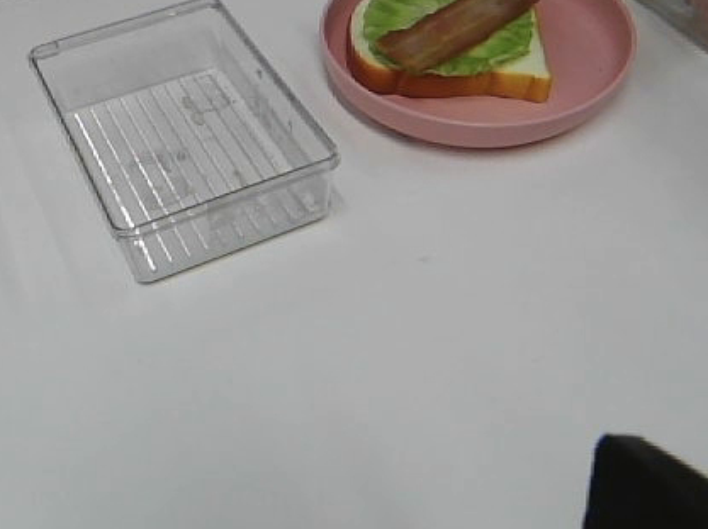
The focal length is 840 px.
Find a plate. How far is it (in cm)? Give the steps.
Pixel: (586, 26)
Opposite edges: (323, 46), (635, 46)
Apparent size = 635 - 323 = 312 px
True size ≈ 20.5 cm
Depth = focal length · true size / apparent size = 840 · 20.5 / 312 = 55.2 cm
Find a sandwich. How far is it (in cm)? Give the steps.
Pixel: (425, 39)
Opposite edges: (349, 33), (541, 39)
Apparent size = √((541 - 349)² + (39 - 33)²) = 192 px
True size ≈ 12.8 cm
Depth = focal length · true size / apparent size = 840 · 12.8 / 192 = 56.0 cm
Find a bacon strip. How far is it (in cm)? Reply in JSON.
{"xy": [466, 22], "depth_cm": 56.2}
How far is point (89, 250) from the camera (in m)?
0.492
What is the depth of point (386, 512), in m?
0.378
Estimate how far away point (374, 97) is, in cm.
53.7
